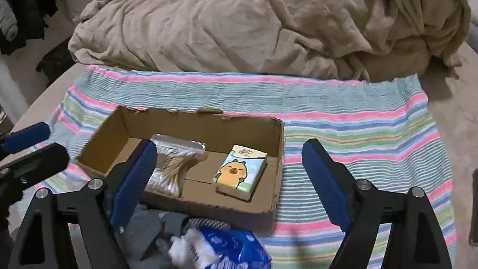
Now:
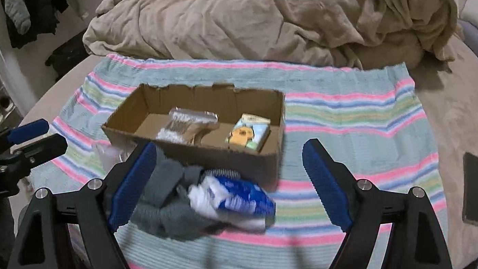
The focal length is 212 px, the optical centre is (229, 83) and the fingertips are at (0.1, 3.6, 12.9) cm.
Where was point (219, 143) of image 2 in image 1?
[207, 179]
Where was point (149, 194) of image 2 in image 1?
[128, 246]
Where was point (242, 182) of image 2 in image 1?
[233, 234]
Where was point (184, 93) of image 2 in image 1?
[165, 117]
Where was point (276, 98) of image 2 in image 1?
[273, 128]
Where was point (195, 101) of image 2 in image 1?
[178, 126]
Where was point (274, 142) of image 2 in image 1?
[271, 185]
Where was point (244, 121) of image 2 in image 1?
[236, 155]
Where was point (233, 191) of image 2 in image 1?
[221, 250]
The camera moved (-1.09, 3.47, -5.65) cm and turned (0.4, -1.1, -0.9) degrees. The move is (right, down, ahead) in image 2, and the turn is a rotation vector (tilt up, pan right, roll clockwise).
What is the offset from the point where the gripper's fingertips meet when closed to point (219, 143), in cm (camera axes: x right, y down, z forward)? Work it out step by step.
Same point in image 1: (207, 179)
Lens distortion: too large to triangulate
Depth by eye ≈ 31.5 cm
Right of the camera ≈ -1.4 cm
Down from the camera ≈ 9.1 cm
Offset = (right, down, depth) − fingertips = (-1.4, 9.1, 31.5) − (0.1, 3.6, 12.9) = (-1.5, 5.5, 18.6) cm
Would the fingertips close on that exact spot? no
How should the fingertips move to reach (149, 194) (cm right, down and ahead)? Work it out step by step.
Same point in image 1: (128, 246)
Lens distortion: too large to triangulate
Depth by eye ≈ 19.8 cm
Right of the camera ≈ -8.8 cm
Down from the camera ≈ 12.2 cm
Offset = (right, down, depth) − fingertips = (-8.8, 12.2, 19.8) − (0.1, 3.6, 12.9) = (-8.9, 8.6, 6.9) cm
Would the fingertips close on that exact spot? no
